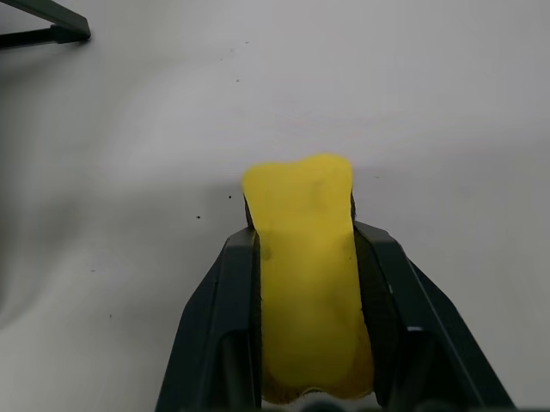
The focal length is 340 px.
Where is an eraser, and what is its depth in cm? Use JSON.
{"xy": [304, 282], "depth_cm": 8.5}
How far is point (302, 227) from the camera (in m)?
0.094
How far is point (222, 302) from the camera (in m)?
0.065
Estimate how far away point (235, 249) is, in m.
0.079
